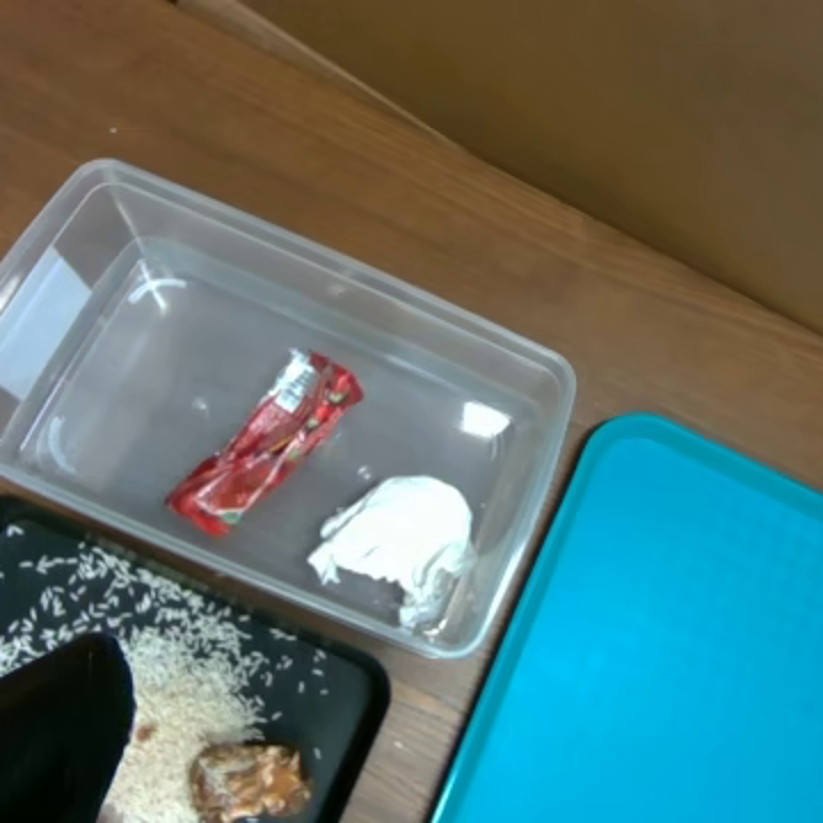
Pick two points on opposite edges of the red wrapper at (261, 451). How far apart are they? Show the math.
Physical size ≈ 13.2 cm
Opposite edges: (198, 525), (337, 363)
Size in pixels = √((337 - 198)² + (525 - 363)²) = 213 px
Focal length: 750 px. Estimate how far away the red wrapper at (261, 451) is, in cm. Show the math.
Depth = focal length × physical size / size in pixels = 750 × 13.2 / 213 = 46.5 cm
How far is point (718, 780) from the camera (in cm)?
48.8
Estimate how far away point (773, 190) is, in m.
0.49
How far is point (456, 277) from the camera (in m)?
0.56
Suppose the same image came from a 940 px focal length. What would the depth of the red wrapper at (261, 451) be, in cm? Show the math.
Depth = focal length × physical size / size in pixels = 940 × 13.2 / 213 = 58.3 cm
